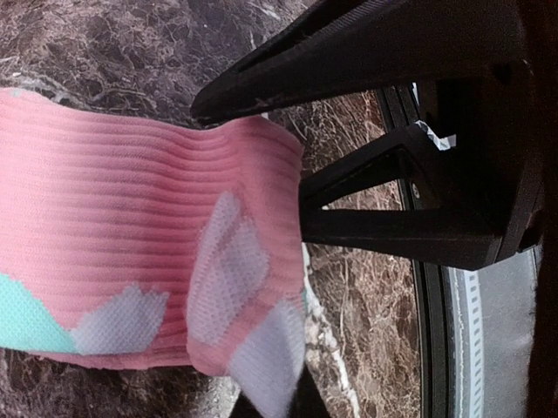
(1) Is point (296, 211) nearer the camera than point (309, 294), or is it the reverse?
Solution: Point (296, 211).
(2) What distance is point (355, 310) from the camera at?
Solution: 15.7 cm.
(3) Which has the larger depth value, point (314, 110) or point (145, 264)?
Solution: Point (314, 110).
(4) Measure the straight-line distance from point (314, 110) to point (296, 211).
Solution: 11.5 cm.
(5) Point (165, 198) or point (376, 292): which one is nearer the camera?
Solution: Point (165, 198).
